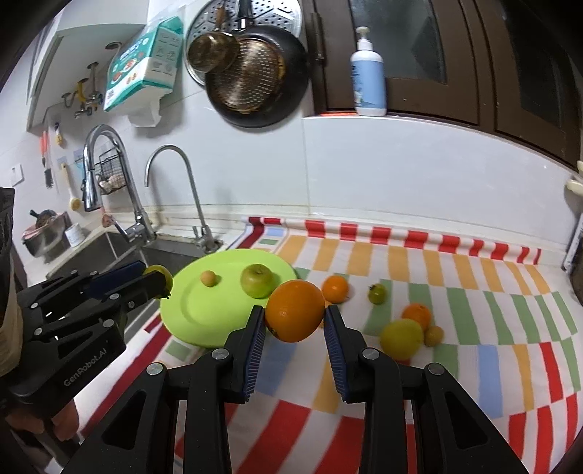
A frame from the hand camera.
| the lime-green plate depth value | 303 mm |
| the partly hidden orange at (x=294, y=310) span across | 34 mm |
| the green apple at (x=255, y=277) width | 47 mm |
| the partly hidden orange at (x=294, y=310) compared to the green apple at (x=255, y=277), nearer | The partly hidden orange |
